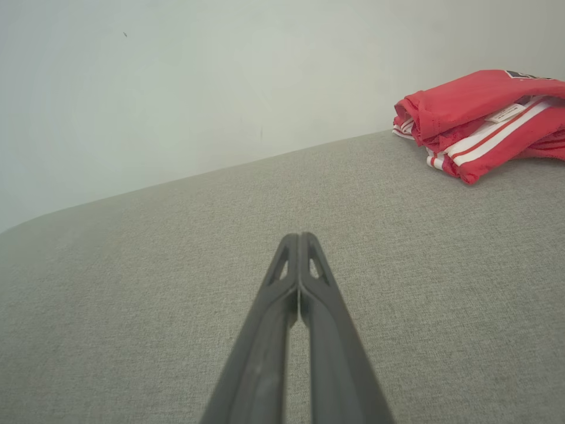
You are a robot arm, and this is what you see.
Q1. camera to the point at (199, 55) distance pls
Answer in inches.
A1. about 23.3 in

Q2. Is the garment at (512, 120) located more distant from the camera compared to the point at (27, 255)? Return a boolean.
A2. false

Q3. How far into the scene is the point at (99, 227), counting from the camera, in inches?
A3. about 14.5 in

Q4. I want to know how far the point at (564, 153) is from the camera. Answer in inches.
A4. about 9.4 in

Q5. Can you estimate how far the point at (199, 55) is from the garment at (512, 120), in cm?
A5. about 54.6 cm

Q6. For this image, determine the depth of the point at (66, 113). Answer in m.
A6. about 0.662 m

